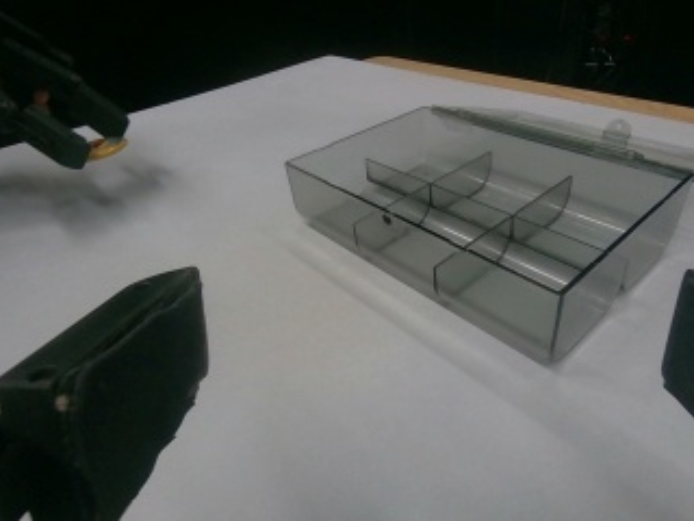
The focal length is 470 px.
Which of point (452, 181) or point (55, 209) is the shorter distance from the camera? Answer: point (452, 181)
What distance is point (239, 493) from the camera at? Answer in mm. Just the number. Answer: 168
What depth would a depth sensor at the camera report for point (283, 239)? Answer in mm. Just the number. Answer: 300
Ranking point (617, 181) and point (122, 122) by distance from the camera, which comes out farther? Answer: point (122, 122)
Find the depth of point (68, 237). Answer in mm. Just the number. Answer: 337
